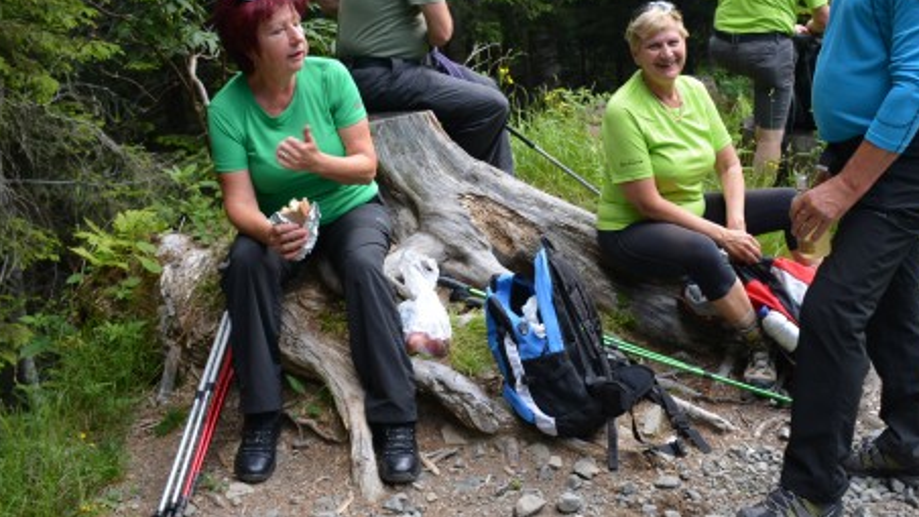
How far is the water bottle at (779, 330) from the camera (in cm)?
428.5
